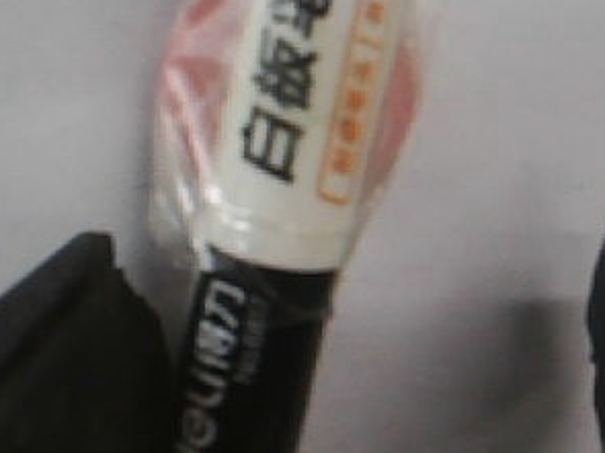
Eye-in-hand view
### Tell me the distance from the camera to point x=271, y=423. Use inches.
Roughly 4.3 in.

### What's the difference between how far point x=487, y=335 is and how far point x=243, y=419 is from the camera? Use inches.
Roughly 1.1 in.

### Point x=117, y=224 vs point x=224, y=306: is the first one nearer the camera? Return a boolean.
False

